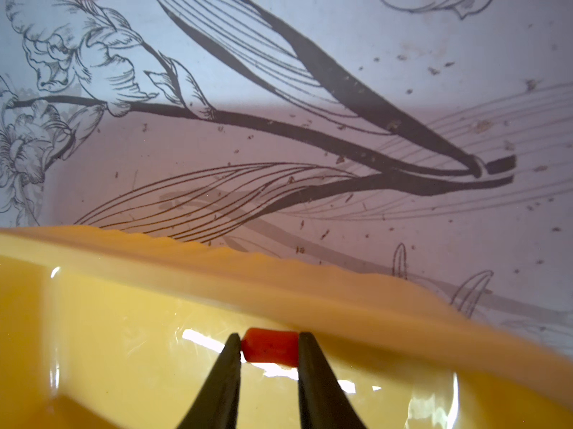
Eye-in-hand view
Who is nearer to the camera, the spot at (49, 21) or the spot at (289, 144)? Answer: the spot at (289, 144)
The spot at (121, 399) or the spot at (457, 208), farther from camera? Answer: the spot at (121, 399)
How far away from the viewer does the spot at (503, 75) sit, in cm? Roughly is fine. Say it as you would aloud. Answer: nine centimetres
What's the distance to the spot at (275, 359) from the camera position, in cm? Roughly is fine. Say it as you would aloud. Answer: nine centimetres
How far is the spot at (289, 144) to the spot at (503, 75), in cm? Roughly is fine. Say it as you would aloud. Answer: eight centimetres
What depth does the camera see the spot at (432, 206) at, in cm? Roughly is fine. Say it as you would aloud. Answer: ten centimetres
